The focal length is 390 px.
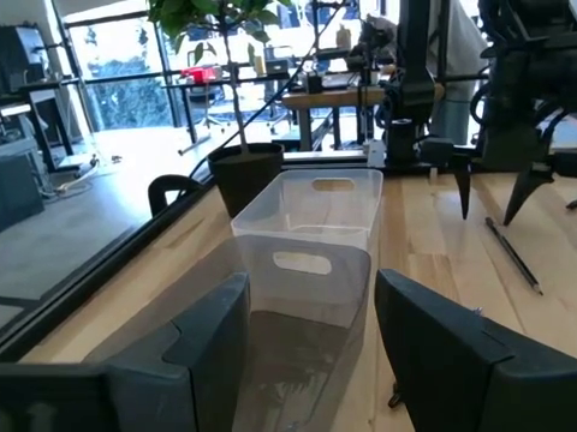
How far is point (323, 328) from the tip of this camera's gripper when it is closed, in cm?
26.9

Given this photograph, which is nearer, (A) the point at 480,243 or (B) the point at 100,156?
(A) the point at 480,243

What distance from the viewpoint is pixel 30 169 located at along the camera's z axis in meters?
2.935

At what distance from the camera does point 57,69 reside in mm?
3886

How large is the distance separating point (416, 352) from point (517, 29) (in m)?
0.454

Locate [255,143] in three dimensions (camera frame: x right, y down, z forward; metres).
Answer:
(-0.056, -0.122, 0.652)

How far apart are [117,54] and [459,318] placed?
459.7 cm

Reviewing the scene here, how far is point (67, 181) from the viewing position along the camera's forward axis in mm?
3509

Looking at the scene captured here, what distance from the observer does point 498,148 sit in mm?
461

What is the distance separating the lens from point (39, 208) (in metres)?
3.011

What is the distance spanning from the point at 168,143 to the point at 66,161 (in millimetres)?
1022

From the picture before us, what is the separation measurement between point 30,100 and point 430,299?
407.2 centimetres

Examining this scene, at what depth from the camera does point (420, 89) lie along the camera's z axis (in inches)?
25.78

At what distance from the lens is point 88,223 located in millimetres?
2713

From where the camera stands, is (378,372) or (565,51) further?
(565,51)

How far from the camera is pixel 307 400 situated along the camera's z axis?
29.1 centimetres

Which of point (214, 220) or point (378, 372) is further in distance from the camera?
point (214, 220)

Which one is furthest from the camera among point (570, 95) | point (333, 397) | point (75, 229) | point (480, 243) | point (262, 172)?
point (75, 229)

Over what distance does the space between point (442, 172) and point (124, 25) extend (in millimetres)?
4091

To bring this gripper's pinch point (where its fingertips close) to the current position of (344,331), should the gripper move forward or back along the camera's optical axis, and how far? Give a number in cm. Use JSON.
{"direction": "forward", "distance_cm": 24.8}

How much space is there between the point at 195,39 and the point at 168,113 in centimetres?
390.2

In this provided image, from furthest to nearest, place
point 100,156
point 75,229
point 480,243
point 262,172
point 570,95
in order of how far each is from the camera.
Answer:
point 100,156
point 75,229
point 262,172
point 480,243
point 570,95

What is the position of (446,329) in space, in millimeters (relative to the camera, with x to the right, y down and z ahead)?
(28, 20, 70)

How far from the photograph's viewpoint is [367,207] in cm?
55.6

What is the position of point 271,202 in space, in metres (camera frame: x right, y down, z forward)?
(-0.024, -0.018, 0.514)

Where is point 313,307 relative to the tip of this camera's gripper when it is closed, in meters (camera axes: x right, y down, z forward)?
(0.017, 0.068, 0.264)

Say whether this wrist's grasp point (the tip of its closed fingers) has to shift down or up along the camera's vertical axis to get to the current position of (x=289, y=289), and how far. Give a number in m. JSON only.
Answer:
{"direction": "down", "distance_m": 0.051}
